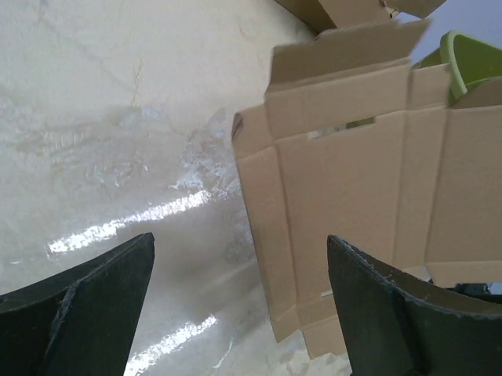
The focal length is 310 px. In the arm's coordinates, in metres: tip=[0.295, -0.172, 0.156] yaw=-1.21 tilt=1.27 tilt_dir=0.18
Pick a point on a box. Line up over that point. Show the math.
Box: pixel (354, 152)
Going straight down, the gripper lands at: (160, 271)
Error right in the picture: about 0.062 m
Error up in the picture: about 0.054 m
Picture right, in the arm's axes = (cos(yaw), sin(yaw)) = (cos(-1.21), sin(-1.21)) = (0.353, -0.936)
Picture up, in the arm's axes = (-sin(yaw), cos(yaw)) = (0.936, 0.353)
Move = error right * picture right + error up * picture up = 0.062 * (0.353, -0.936) + 0.054 * (0.936, 0.353) = (0.072, -0.039) m
Goal = tip + move = (0.295, -0.172) + (0.072, -0.039) = (0.367, -0.211) m
Distance to move = sqrt(0.072^2 + (-0.039)^2) = 0.082 m
Already lined up (within 0.02 m)? 0.082 >= 0.02, so no
